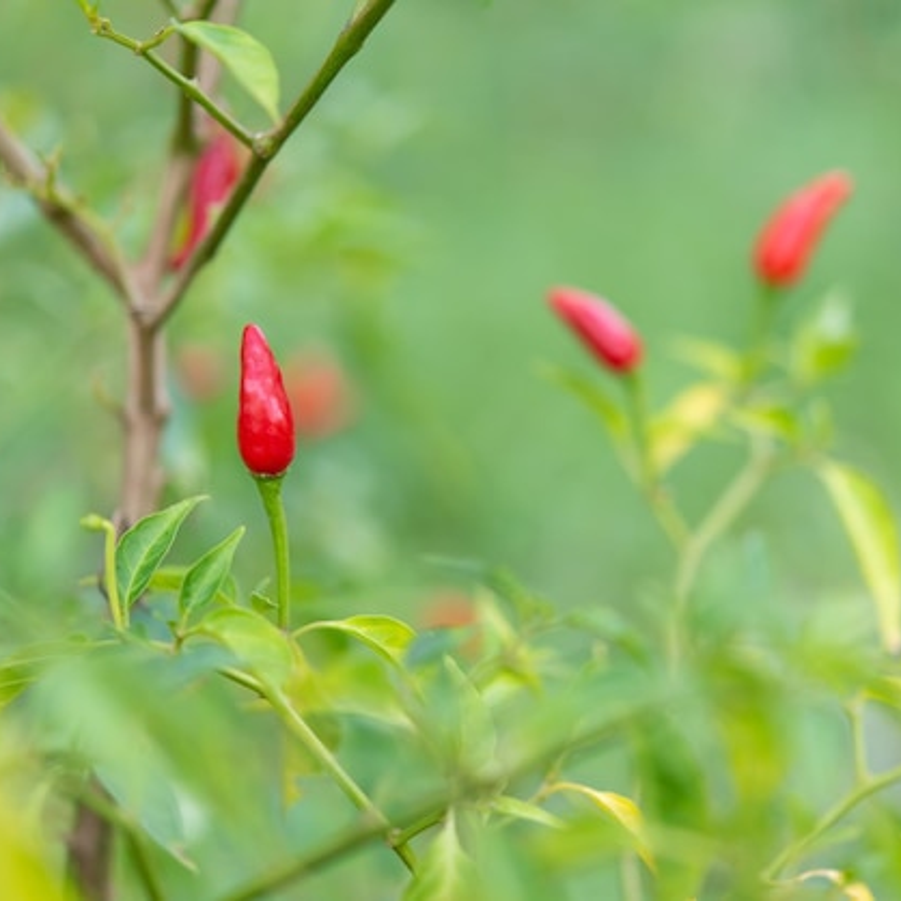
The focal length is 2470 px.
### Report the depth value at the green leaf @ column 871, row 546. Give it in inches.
approx. 18.5 inches

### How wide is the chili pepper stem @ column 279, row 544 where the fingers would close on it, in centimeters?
approx. 0.2 centimeters

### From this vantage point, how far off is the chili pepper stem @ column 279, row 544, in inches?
approx. 13.8 inches

